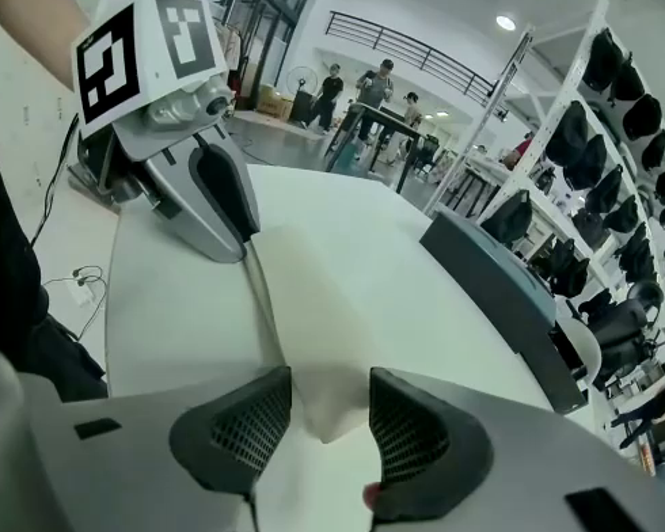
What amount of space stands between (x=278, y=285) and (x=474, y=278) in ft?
0.938

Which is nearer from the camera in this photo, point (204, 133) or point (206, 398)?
point (206, 398)

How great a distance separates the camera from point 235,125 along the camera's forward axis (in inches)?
102.31

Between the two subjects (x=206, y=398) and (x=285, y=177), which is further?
(x=285, y=177)

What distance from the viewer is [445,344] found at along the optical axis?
198mm

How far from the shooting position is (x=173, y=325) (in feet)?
0.388

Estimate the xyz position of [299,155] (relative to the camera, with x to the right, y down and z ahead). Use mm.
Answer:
(-402, -1347, 2313)

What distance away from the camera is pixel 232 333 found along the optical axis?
13.3cm

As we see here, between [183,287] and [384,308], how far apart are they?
186 mm

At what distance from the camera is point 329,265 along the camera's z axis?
0.227 meters

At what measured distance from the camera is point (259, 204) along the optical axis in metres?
0.271

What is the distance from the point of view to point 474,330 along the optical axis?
232 mm

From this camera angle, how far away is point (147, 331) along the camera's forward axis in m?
0.107

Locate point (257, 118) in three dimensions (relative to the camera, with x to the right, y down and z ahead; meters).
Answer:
(-1.478, -2.918, 3.432)

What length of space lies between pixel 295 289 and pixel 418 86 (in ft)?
20.671

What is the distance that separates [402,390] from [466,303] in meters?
0.266

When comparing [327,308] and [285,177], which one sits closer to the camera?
[327,308]
